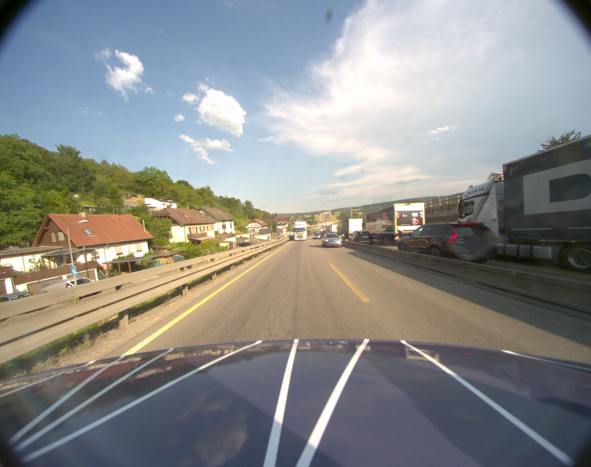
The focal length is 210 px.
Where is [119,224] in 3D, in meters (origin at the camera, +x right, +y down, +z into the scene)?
(-28.57, -1.80, 33.38)

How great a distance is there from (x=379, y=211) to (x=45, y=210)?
47.3 meters

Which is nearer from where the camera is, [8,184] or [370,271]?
[370,271]

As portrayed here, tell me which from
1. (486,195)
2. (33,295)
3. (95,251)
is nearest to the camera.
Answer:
(486,195)

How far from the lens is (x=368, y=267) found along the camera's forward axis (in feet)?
30.8

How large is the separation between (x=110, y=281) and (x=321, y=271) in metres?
31.4

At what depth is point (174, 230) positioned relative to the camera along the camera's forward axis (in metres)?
43.6

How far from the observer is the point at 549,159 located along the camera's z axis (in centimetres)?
696

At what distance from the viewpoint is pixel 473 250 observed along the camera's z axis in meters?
7.36

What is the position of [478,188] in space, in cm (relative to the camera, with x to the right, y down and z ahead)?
(867, -224, 988)

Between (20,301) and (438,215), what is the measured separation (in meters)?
42.2

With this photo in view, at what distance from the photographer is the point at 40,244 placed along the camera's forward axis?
2864 cm

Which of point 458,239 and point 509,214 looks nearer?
point 458,239

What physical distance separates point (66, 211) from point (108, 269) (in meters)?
14.8

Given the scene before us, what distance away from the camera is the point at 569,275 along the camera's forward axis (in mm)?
6579

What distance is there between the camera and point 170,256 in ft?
110

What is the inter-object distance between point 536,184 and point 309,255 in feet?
37.0

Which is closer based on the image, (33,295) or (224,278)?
(224,278)

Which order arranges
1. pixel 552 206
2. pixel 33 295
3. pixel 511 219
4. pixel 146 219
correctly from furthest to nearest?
pixel 146 219
pixel 33 295
pixel 511 219
pixel 552 206

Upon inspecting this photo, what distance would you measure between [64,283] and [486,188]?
34303mm

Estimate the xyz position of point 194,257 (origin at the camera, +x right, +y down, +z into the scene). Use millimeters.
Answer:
(-17700, 3665, 35872)

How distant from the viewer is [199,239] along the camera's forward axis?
43627 millimetres

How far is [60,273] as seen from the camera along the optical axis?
913 inches
